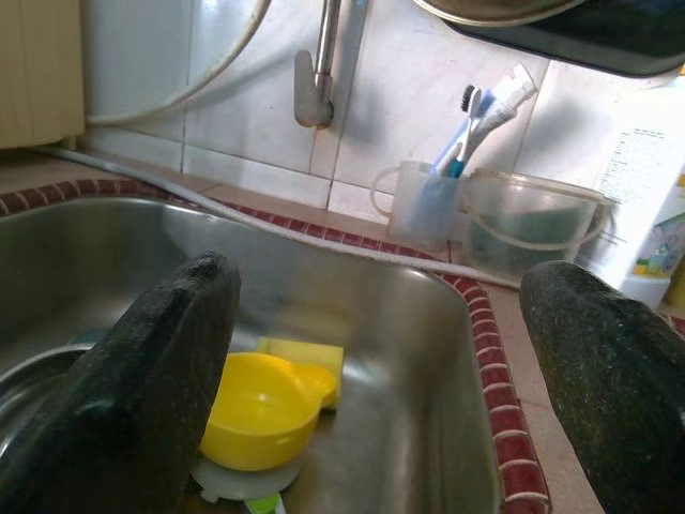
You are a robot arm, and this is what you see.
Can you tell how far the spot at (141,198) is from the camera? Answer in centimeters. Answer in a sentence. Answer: The depth at the spot at (141,198) is 45.5 centimetres.
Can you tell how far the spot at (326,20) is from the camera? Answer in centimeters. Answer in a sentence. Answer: The depth at the spot at (326,20) is 42.1 centimetres.
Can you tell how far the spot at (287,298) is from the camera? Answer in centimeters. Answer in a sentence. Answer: The depth at the spot at (287,298) is 46.2 centimetres.
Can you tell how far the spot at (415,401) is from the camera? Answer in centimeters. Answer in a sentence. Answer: The depth at the spot at (415,401) is 40.5 centimetres.
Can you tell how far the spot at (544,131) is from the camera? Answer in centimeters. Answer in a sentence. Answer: The depth at the spot at (544,131) is 44.8 centimetres.
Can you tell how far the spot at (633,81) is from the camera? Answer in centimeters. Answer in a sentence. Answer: The depth at the spot at (633,81) is 41.8 centimetres.
